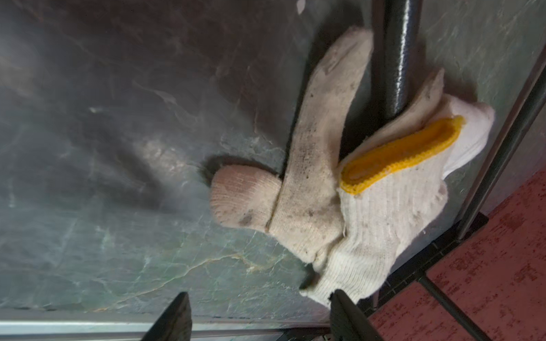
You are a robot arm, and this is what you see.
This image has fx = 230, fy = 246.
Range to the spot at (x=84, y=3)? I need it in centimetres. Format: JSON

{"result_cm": 6.0}

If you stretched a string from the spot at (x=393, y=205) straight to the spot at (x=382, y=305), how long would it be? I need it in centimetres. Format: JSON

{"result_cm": 33.9}

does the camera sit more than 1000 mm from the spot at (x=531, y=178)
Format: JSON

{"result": false}

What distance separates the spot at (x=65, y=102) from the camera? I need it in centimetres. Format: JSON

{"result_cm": 6.9}

